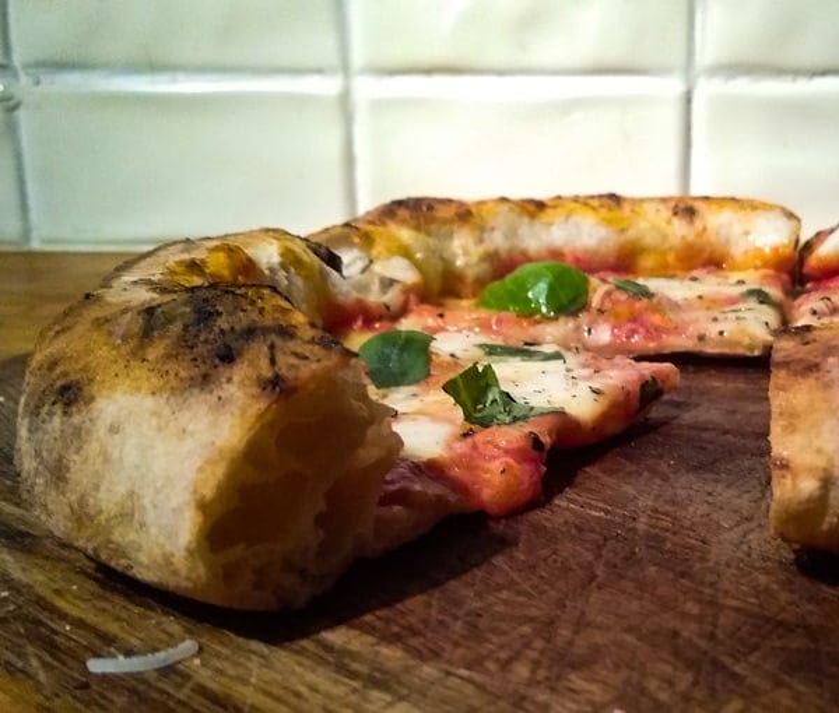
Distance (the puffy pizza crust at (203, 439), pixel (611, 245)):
262 mm
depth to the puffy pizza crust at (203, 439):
400 mm
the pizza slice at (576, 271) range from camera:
588 mm
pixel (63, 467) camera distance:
424 mm
